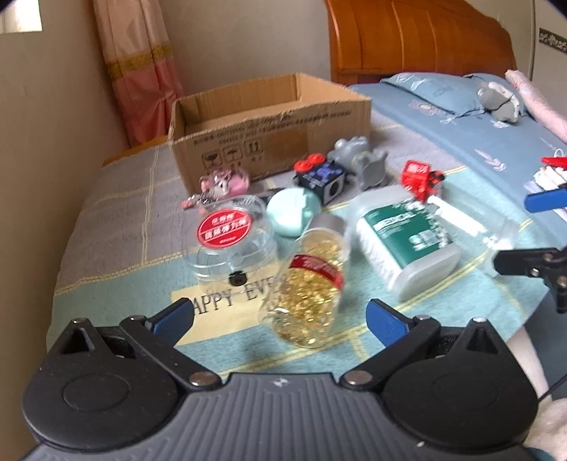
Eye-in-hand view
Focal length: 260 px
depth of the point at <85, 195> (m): 0.455
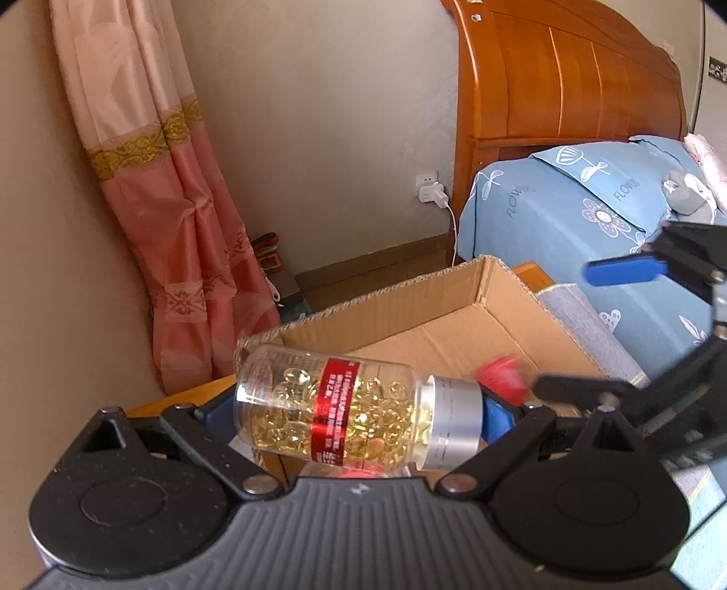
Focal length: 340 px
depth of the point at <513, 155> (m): 0.889
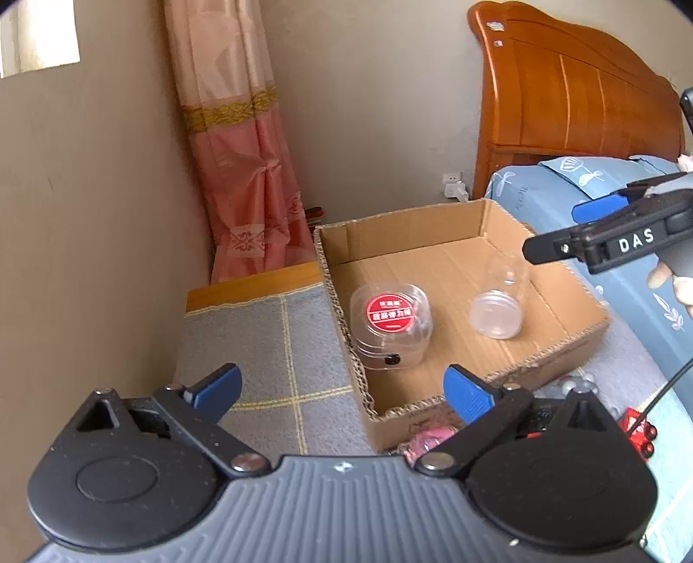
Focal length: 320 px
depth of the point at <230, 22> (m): 0.443
